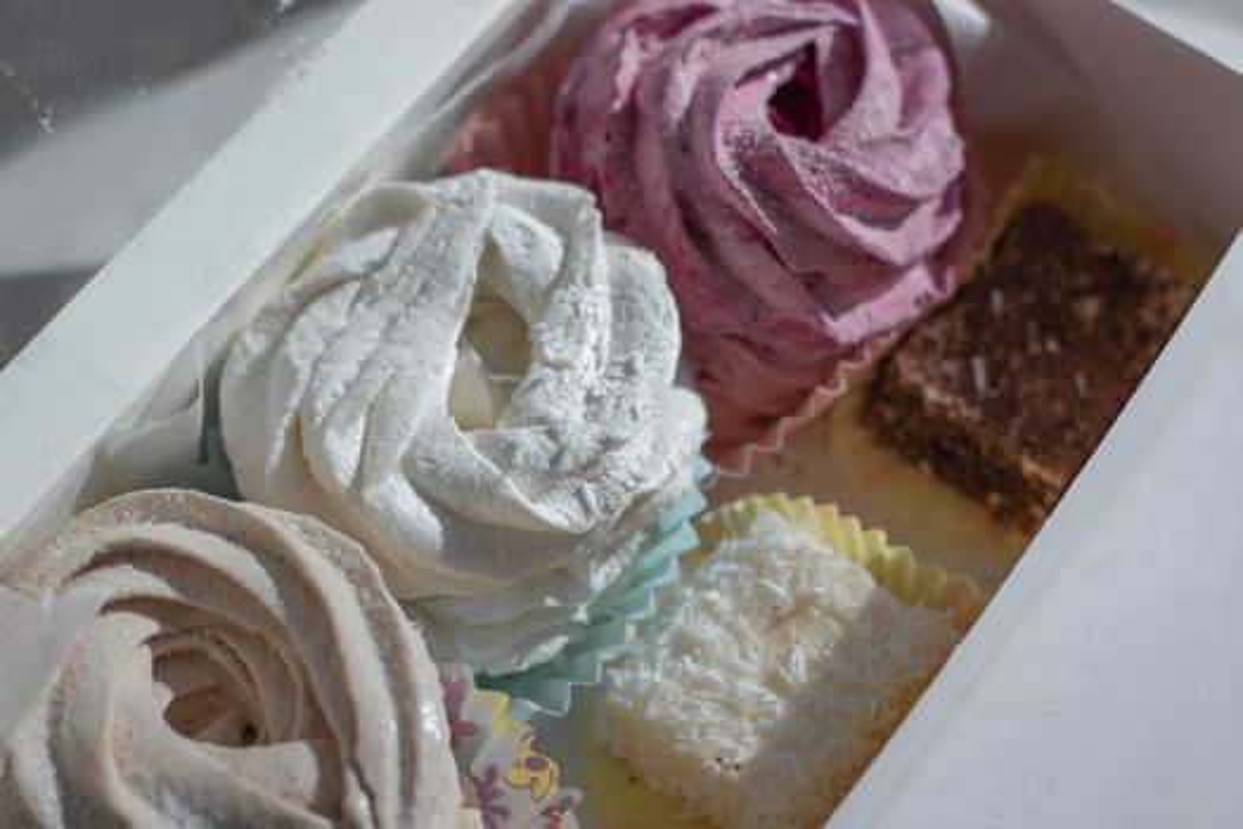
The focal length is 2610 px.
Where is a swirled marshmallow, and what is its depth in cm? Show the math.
Location: (472, 403)
Endpoints: (358, 204), (585, 617)
Span in the image = sqrt((585 - 358)^2 + (617 - 204)^2) = 471 px
True span: about 5.9 cm
Depth = focal length * true span / span in the image = 2610 * 5.9 / 471 = 32.7 cm
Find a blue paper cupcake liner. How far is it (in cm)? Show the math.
Location: (602, 612)
Endpoints: (181, 484), (654, 612)
Span in the image = sqrt((654 - 181)^2 + (612 - 484)^2) = 490 px
True span: about 6.5 cm
Depth = focal length * true span / span in the image = 2610 * 6.5 / 490 = 34.6 cm
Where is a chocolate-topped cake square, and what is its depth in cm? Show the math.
Location: (1026, 365)
Endpoints: (929, 470), (1125, 259)
Span in the image = sqrt((1125 - 929)^2 + (470 - 259)^2) = 288 px
True span: about 4.3 cm
Depth = focal length * true span / span in the image = 2610 * 4.3 / 288 = 39.0 cm
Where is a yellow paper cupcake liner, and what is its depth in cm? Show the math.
Location: (858, 550)
Endpoints: (718, 508), (986, 600)
Span in the image = sqrt((986 - 718)^2 + (600 - 508)^2) = 283 px
True span: about 3.9 cm
Depth = focal length * true span / span in the image = 2610 * 3.9 / 283 = 36.0 cm
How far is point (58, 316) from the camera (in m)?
0.324
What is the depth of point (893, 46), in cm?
37.2
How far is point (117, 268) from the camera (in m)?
0.327
